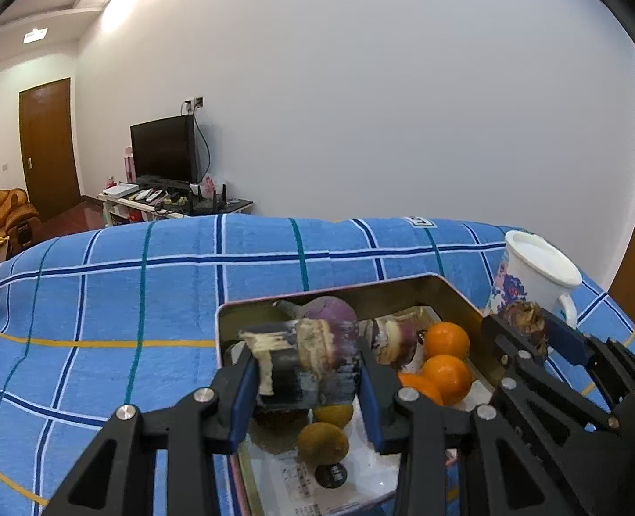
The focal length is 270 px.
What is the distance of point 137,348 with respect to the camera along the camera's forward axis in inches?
7.15

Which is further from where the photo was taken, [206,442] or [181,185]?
[181,185]

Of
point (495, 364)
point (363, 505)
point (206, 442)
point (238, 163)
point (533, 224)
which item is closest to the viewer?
point (206, 442)

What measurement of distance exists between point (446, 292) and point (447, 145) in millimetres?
958

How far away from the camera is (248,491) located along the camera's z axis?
0.103 m

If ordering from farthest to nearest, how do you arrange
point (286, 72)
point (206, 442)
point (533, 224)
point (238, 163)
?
point (238, 163)
point (286, 72)
point (533, 224)
point (206, 442)

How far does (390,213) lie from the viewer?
118.0 centimetres

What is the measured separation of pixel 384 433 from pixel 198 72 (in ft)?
6.163

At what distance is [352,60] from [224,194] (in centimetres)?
95.0

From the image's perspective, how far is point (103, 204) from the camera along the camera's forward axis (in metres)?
1.798

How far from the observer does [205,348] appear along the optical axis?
0.646 feet

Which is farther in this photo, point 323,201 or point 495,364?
point 323,201

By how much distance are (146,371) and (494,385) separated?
0.932 feet

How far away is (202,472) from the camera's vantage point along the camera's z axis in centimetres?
4.2

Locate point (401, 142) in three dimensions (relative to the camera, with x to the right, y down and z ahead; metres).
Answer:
(0.355, -0.490, 1.025)

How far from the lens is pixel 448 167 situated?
97.4cm

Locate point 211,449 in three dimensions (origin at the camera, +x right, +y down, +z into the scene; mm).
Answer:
(-31, 56, 59)

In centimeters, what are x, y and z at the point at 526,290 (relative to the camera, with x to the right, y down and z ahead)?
(19.0, 2.5, 18.9)

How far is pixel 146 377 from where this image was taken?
160 millimetres

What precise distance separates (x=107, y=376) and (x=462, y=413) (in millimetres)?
236

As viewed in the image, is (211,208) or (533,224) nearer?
(533,224)

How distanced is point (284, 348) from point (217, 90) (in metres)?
1.670

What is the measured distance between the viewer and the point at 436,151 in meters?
0.968
